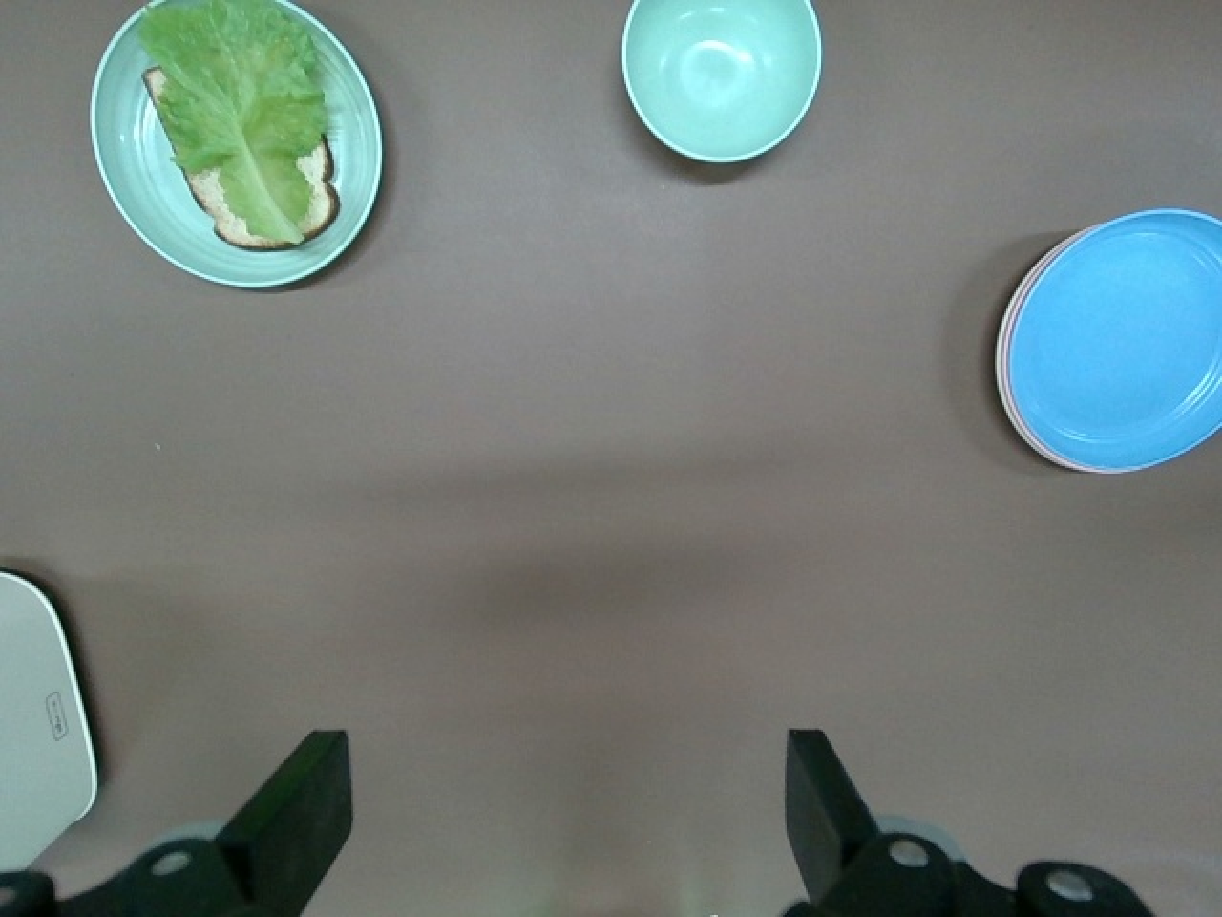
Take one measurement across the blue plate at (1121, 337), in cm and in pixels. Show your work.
Actual size ≈ 19.5 cm
Edges: (1108, 222), (1108, 472)
Size in pixels = 472 - 222 = 250 px
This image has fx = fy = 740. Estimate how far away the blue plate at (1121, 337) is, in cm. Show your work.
Depth = focal length × actual size / size in pixels = 740 × 19.5 / 250 = 57.7 cm
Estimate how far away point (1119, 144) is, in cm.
56.2
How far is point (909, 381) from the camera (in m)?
0.59
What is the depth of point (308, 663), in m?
0.63
